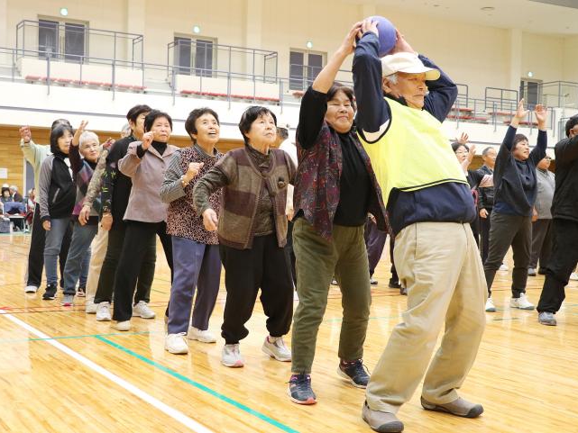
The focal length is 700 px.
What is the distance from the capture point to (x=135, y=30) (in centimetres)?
2209

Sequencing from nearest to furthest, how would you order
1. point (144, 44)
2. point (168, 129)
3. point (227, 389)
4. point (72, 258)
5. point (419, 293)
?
point (419, 293), point (227, 389), point (168, 129), point (72, 258), point (144, 44)

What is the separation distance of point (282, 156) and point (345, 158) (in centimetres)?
69

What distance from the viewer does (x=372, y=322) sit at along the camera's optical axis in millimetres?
5615

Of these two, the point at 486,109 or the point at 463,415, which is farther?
the point at 486,109

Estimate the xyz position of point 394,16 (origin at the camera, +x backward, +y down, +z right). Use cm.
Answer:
(-2649, -755, 398)

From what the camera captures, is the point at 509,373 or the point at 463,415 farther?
the point at 509,373

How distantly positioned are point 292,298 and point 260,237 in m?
0.44

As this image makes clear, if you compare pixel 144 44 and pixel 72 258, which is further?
pixel 144 44

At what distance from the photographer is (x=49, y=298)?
6636 mm

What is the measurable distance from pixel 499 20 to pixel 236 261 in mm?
26059

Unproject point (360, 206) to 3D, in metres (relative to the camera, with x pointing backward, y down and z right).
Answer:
(-3.53, -0.05, 0.36)

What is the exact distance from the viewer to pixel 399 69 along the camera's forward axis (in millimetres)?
2985

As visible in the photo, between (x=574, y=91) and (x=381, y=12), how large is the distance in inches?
335

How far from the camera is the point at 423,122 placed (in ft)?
9.67

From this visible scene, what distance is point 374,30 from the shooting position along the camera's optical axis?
2.95m

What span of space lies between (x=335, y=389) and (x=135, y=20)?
20431mm

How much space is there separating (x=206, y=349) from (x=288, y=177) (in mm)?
1292

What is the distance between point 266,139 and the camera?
3.94 metres

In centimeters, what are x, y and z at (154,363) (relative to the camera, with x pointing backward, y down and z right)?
(-411, 86, -79)

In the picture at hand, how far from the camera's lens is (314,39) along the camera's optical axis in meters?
25.3

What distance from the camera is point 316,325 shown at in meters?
3.41

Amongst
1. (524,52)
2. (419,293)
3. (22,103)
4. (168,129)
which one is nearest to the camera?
(419,293)
